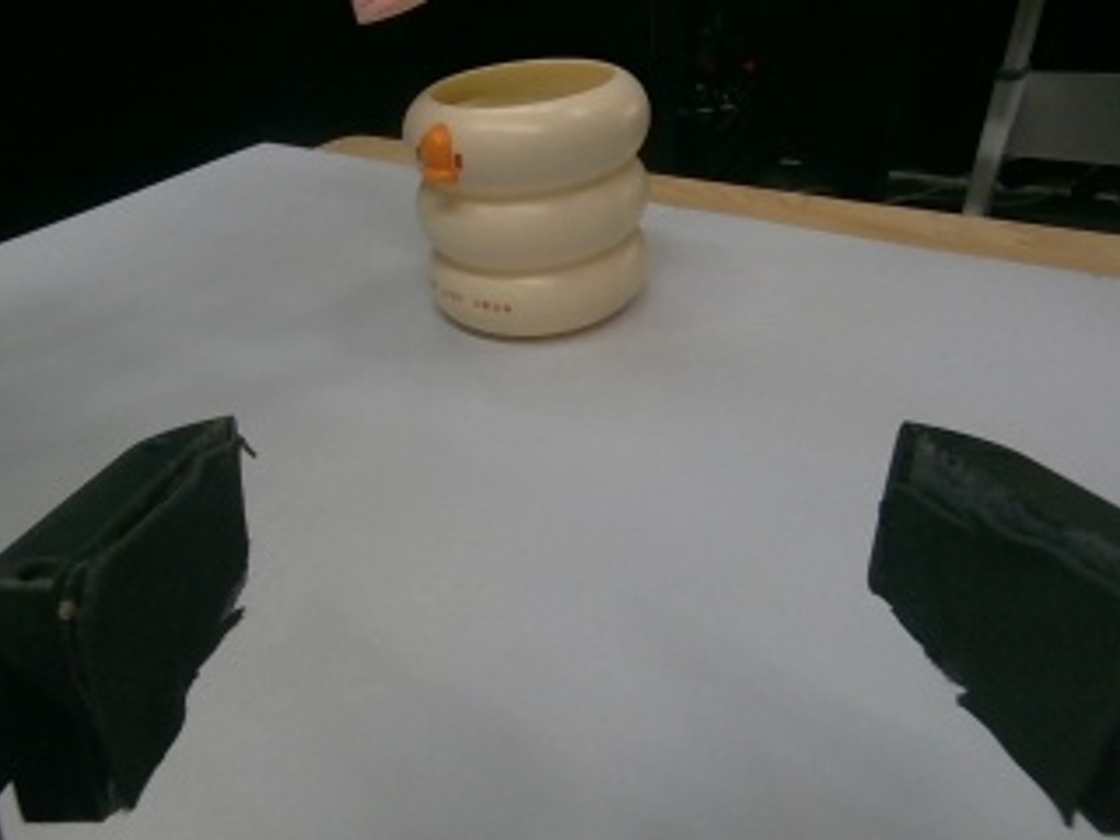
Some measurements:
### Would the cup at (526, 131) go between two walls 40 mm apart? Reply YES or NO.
NO

